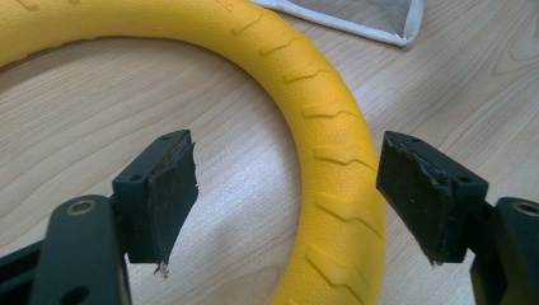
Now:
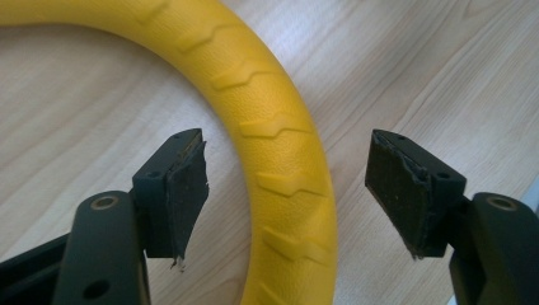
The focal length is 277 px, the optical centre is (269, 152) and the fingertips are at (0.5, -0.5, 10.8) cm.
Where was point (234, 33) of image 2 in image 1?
[305, 44]
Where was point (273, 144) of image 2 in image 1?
[332, 122]
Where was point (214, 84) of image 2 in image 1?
[285, 77]
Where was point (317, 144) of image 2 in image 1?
[367, 129]
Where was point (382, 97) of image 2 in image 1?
[421, 125]
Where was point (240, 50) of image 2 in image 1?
[309, 55]
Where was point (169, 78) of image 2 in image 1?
[238, 88]
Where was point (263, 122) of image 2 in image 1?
[325, 105]
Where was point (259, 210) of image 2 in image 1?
[314, 179]
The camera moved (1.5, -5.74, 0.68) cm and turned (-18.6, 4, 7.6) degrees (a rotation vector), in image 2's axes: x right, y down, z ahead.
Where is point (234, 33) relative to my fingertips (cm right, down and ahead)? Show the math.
Match in image 1: (305, 44)
Lens distortion: small
Corrected for the turn = (305, 44) rotated by (18.6, -4, -7.6) degrees = (267, -82)
Shift in y = -82 - 33 = -115 px
Pixels from centre = -82 - 152 = -234 px
Depth = (focal length * move down - pixels from centre * move ahead) / shift = (277 * (-5.74) - (-234) * 0.68) / (-115) = (-1589.98 - (-159.12)) / (-115) = -1430.86 / (-115) = 12.4 cm
Right of the camera = (x - centre x) * depth / focal length = (234 - 269) * 12.4 / 277 = -1.6 cm
Down from the camera = (y - centre y) * depth / focal length = (33 - 152) * 12.4 / 277 = -5.3 cm
Offset = (right, down, depth) - fingertips = (-1.6, -5.3, 12.4) - (0.5, -0.5, 10.8) = (-2.1, -4.8, 1.6) cm
If I closed now, would that point be between the fingertips? no
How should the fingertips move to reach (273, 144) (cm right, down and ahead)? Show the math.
Match in image 1: (332, 122)
Lens distortion: small
Corrected for the turn = (332, 122) rotated by (18.6, -4, -7.6) degrees = (306, 18)
Shift in y = 18 - 144 = -126 px
Pixels from centre = 18 - 152 = -134 px
Depth = (focal length * move down - pixels from centre * move ahead) / shift = (277 * (-5.74) - (-134) * 0.68) / (-126) = (-1589.98 - (-91.12)) / (-126) = -1498.86 / (-126) = 11.9 cm
Right of the camera = (x - centre x) * depth / focal length = (273 - 269) * 11.9 / 277 = 0.2 cm
Down from the camera = (y - centre y) * depth / focal length = (144 - 152) * 11.9 / 277 = -0.3 cm
Offset = (right, down, depth) - fingertips = (0.2, -0.3, 11.9) - (0.5, -0.5, 10.8) = (-0.3, 0.2, 1.1) cm
If I closed now, would that point be between the fingertips? maybe
